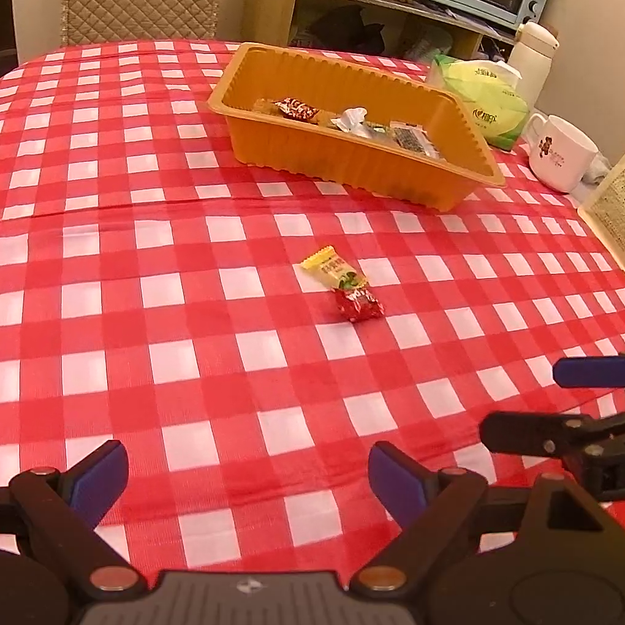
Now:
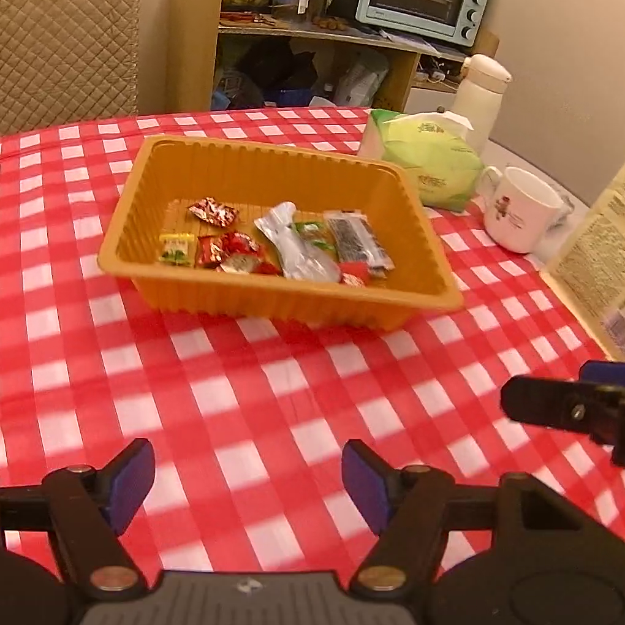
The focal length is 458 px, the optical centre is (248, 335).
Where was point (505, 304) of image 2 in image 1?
[544, 220]
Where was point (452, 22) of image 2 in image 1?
[514, 11]
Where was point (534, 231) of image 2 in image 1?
[572, 171]
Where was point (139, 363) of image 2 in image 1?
[229, 195]
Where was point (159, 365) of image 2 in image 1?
[246, 198]
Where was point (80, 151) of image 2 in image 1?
[175, 59]
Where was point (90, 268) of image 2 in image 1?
[187, 132]
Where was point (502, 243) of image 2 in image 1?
[544, 180]
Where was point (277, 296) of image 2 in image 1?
[350, 153]
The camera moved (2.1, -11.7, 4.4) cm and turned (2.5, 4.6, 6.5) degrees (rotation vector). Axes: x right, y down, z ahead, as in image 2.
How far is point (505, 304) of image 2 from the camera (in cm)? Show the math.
Same point in image 1: (544, 220)
Lens distortion: too large to triangulate
Depth ~ 42.6 cm
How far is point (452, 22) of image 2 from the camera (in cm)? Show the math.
Same point in image 1: (514, 11)
Lens distortion: too large to triangulate
Depth ~ 103.8 cm
